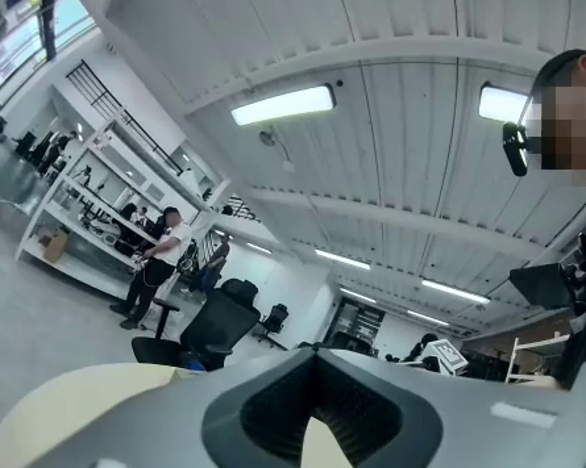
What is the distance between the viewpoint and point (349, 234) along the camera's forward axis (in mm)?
3723

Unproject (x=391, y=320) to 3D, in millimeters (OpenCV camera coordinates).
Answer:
(2884, 2537, 5067)

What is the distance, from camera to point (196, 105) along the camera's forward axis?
2.307 m

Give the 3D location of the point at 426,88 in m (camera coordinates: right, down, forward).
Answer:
(0.963, -1.122, 1.119)

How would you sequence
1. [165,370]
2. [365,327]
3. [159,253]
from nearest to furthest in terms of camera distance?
[165,370], [159,253], [365,327]

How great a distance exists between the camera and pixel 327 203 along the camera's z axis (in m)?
2.987

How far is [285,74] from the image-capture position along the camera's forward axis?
144.7 cm

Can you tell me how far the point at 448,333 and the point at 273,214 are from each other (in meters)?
6.354

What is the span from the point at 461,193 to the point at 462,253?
1201mm

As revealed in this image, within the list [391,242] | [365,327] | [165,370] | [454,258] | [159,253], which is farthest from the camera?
[365,327]

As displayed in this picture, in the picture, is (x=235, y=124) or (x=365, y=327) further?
(x=365, y=327)

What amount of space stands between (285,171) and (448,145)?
221.4cm

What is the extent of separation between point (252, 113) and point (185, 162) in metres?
8.121

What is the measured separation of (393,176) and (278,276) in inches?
178.13

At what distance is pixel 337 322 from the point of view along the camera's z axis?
215.35 inches

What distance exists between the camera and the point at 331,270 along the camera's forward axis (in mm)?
5541

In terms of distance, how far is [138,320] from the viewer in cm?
190.7

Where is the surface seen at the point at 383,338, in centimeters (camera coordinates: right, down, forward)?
(255.9, 298.7, 483.1)

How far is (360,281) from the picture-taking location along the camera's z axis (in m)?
5.689

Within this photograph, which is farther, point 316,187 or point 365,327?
point 365,327

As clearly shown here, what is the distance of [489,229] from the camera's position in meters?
1.704

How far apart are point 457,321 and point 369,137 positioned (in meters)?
5.565

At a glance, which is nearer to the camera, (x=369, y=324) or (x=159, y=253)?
(x=159, y=253)
